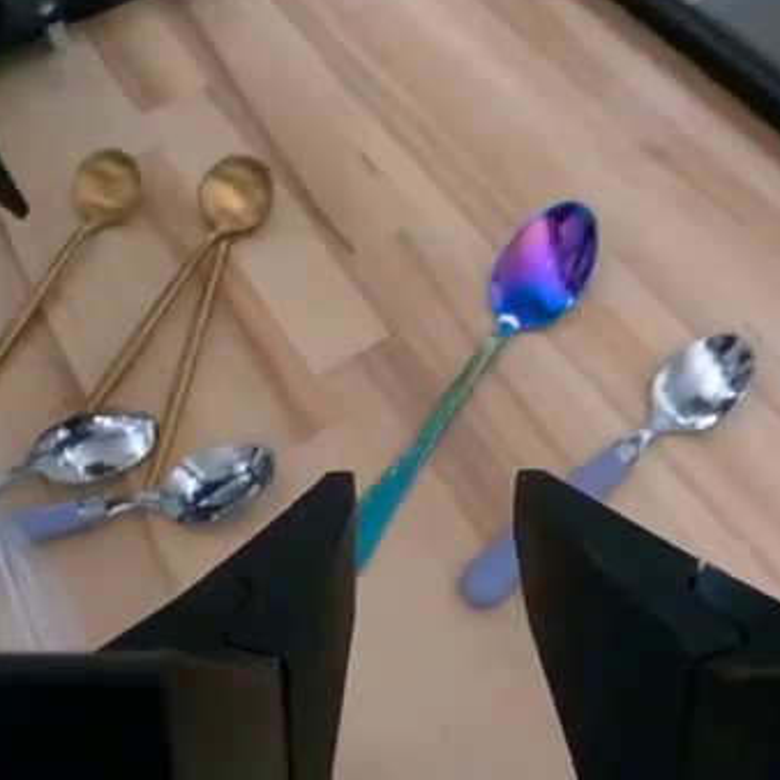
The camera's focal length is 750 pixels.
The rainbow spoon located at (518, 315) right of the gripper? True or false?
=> True.
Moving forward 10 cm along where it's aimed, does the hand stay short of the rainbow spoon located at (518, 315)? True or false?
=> True.
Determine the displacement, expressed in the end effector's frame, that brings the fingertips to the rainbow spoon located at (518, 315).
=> 5.5 cm right; 4.3 cm down; 23.9 cm forward.
